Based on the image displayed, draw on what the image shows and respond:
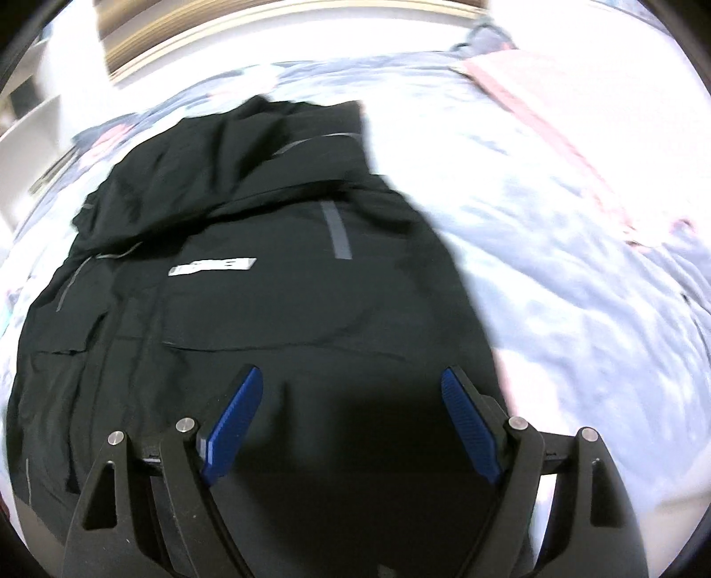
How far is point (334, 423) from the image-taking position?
13.6 centimetres

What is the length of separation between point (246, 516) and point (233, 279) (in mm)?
164

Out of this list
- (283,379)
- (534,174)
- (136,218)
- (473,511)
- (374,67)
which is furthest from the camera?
(374,67)

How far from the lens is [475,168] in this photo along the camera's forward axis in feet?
0.917

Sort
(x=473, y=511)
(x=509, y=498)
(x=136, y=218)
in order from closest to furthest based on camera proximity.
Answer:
(x=509, y=498), (x=473, y=511), (x=136, y=218)

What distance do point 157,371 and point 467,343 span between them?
21.0 centimetres

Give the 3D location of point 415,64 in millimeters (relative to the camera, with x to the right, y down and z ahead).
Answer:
(162, -617, 523)

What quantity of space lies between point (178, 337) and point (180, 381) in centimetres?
3.4

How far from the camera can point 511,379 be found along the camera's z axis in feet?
0.498

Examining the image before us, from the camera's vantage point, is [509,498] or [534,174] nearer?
[509,498]

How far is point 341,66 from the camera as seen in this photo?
0.557 metres

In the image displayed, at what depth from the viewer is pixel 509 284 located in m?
0.192

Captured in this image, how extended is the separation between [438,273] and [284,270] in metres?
0.112

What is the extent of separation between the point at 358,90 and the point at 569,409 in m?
0.616

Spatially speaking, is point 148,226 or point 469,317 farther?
point 148,226

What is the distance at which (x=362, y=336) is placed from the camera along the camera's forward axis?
0.545 feet

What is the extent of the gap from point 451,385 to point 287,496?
100 mm

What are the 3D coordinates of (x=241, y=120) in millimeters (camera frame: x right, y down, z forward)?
(-134, -205, 254)

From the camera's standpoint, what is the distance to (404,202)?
0.231m

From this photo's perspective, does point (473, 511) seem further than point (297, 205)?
No

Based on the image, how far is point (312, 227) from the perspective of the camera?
8.83 inches

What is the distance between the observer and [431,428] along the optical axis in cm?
13.1

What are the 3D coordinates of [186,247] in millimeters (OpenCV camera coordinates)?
(-158, -44, 219)
